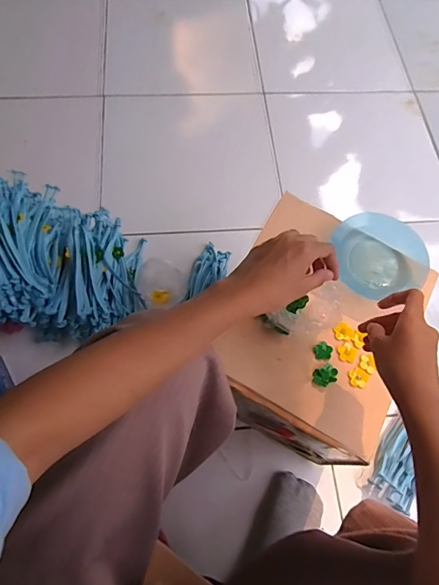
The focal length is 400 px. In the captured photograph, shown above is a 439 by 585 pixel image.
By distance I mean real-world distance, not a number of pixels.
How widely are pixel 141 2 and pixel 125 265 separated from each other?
78.6cm

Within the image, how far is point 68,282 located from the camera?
0.687 meters

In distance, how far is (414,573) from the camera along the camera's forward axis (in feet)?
0.907

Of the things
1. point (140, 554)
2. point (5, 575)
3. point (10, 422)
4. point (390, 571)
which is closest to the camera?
point (10, 422)

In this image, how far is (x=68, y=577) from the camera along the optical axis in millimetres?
339

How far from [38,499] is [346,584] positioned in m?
0.262

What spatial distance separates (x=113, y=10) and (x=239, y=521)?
1211mm

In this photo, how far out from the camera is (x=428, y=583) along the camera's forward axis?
0.264m

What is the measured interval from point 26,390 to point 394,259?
0.462m

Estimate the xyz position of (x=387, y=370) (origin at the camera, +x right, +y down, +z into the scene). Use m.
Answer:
(0.151, 0.070, 0.355)

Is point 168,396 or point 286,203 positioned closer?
point 168,396

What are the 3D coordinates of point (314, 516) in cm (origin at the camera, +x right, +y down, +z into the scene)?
(14.7, 34.5, 61.0)

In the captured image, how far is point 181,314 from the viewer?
1.102ft

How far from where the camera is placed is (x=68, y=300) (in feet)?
2.210

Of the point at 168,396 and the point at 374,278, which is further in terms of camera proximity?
the point at 374,278

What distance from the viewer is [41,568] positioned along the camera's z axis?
338mm

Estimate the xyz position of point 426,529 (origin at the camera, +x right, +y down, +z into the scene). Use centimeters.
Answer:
(14.6, 16.7, 27.9)

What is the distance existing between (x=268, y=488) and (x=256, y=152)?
67.4cm

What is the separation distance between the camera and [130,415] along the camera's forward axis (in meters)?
0.337

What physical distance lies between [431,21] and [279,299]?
1139mm

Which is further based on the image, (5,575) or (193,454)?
(193,454)

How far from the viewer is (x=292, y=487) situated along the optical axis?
0.615 meters

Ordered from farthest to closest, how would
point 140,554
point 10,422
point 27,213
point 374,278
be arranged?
point 27,213
point 374,278
point 140,554
point 10,422
